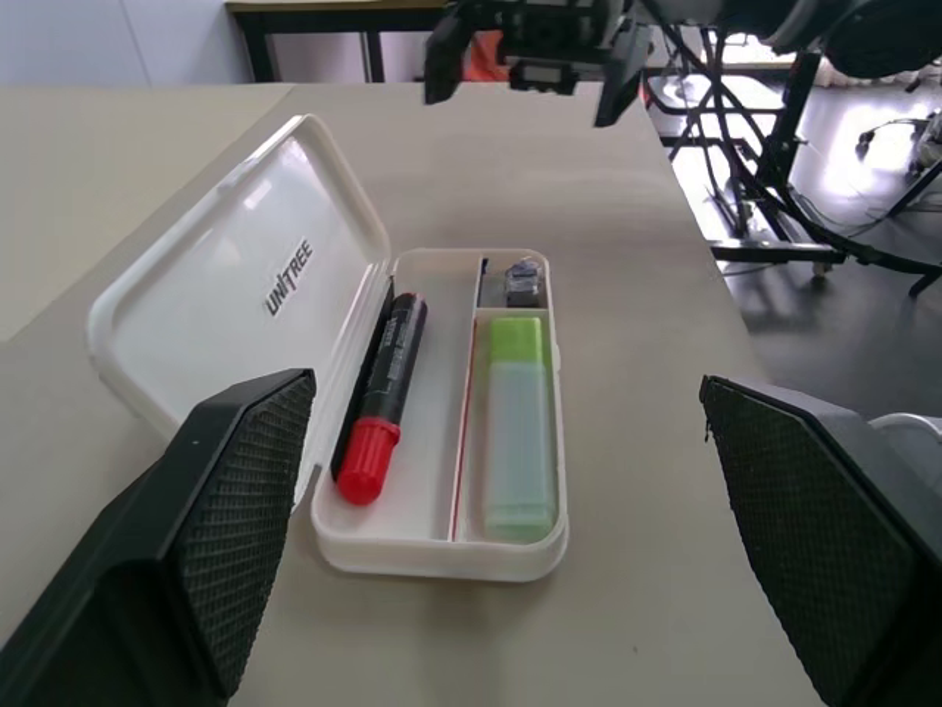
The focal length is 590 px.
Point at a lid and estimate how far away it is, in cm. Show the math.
Position in the image: (262, 283)
Opposite edges: (175, 221), (355, 377)
Span in the image = √((355 − 175)² + (377 − 221)²) = 238 px
Real span ≈ 9.0 cm
Depth = focal length × real span ÷ span in the image = 590 × 9.0 ÷ 238 = 22.3 cm
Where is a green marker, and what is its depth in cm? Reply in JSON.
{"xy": [518, 485], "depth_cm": 20.5}
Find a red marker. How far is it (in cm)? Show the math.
Position in the image: (374, 435)
Opposite edges: (366, 393), (403, 405)
Span in the image = √((403 − 366)² + (405 − 393)²) = 39 px
Real span ≈ 1.5 cm
Depth = focal length × real span ÷ span in the image = 590 × 1.5 ÷ 39 = 22.7 cm
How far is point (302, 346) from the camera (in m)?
0.225
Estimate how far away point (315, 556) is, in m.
0.207
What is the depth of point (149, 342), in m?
0.162
